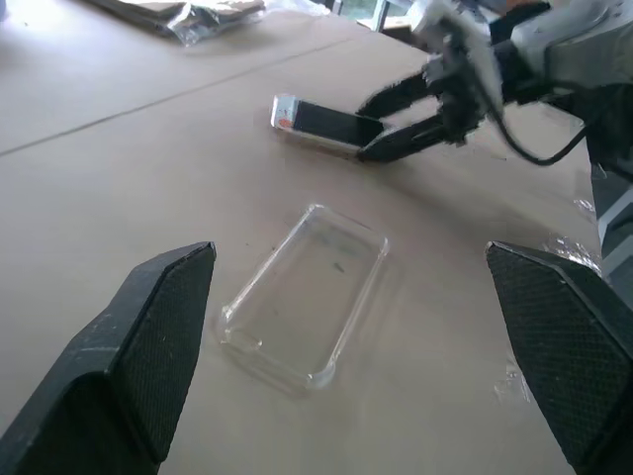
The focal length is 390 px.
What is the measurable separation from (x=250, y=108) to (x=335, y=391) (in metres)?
0.268

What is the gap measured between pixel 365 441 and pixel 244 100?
0.307 meters

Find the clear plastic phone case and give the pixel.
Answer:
[304, 294]

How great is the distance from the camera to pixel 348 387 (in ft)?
0.583

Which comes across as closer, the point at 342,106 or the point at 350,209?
the point at 350,209

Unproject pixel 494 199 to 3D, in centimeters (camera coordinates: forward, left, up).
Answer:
(35.6, -16.3, 3.6)

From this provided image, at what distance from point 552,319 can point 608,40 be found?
27.5cm

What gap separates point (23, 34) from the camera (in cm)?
33.9

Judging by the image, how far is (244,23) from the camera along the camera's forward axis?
50.2 cm

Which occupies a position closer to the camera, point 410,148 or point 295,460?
point 295,460

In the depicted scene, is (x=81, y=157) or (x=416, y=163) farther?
(x=416, y=163)

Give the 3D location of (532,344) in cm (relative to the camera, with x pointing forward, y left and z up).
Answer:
(8.0, -4.5, -2.2)

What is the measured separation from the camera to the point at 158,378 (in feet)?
0.221

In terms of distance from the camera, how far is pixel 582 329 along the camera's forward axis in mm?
66

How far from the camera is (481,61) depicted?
255mm

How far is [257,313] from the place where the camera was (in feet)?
0.625

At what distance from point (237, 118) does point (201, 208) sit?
0.422 feet

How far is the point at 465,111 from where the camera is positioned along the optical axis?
0.277 m
